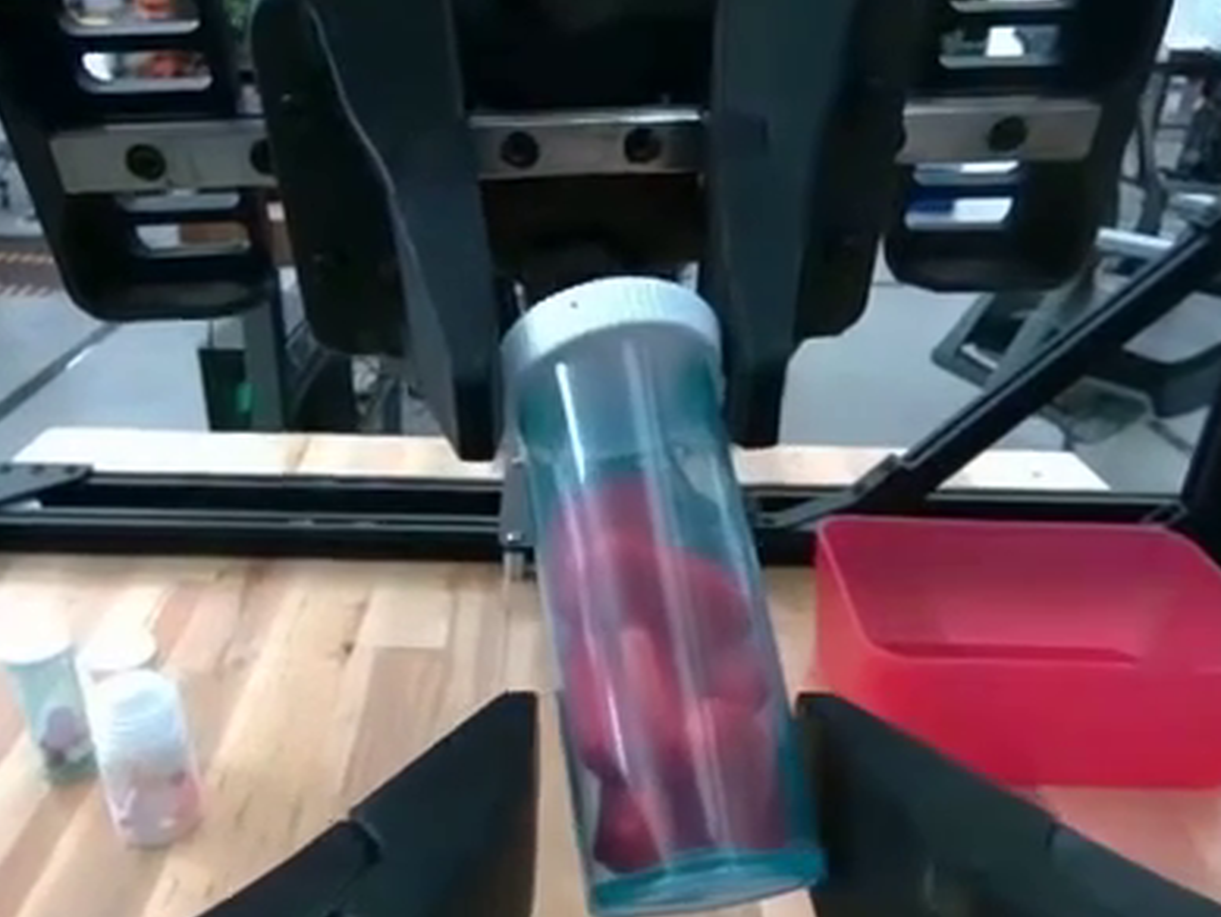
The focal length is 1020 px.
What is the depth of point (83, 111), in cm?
15.3
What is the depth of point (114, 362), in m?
3.399
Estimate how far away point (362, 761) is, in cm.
44.5
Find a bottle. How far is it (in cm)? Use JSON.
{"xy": [692, 808], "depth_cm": 8.9}
